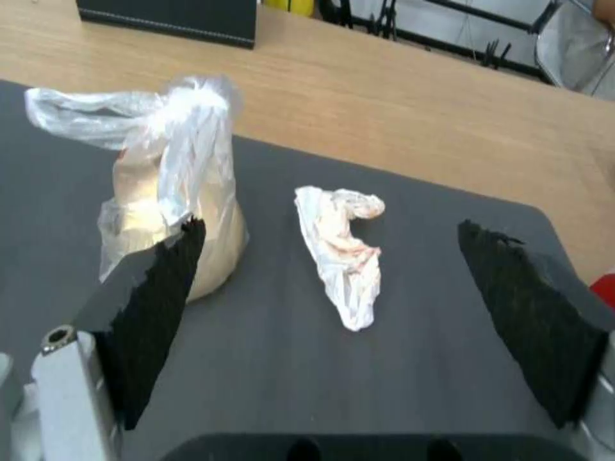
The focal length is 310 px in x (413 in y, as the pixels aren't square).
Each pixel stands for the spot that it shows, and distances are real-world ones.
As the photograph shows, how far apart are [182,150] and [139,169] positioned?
4.1cm

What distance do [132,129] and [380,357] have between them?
178 mm

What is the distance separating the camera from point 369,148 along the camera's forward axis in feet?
1.101

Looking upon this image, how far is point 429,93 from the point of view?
17.12 inches

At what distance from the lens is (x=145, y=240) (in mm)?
172

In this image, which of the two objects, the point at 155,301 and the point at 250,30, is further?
the point at 250,30

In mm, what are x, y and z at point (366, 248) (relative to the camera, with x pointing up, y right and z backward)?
(-9, 44, -231)

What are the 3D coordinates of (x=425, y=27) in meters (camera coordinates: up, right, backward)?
(1.365, 1.050, -2.764)

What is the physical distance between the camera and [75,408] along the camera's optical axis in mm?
58

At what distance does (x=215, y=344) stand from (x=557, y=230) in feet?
1.164

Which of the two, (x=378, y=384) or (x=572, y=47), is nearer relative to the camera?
(x=378, y=384)

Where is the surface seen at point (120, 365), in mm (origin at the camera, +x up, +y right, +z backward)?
(-23, -43, -72)

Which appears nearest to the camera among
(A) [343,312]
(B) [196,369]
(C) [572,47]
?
(B) [196,369]

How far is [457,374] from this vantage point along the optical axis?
0.215 metres

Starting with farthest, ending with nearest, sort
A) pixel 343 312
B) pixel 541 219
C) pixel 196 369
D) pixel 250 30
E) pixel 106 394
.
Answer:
pixel 250 30
pixel 541 219
pixel 343 312
pixel 196 369
pixel 106 394

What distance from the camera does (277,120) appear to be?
33.2 centimetres

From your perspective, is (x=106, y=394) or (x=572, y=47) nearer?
(x=106, y=394)

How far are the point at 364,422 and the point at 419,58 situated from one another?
0.443m

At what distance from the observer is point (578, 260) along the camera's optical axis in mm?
312

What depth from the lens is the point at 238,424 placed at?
172 mm

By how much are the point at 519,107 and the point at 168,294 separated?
0.550 metres

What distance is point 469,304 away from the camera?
0.816 feet

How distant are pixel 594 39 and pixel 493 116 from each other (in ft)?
4.845
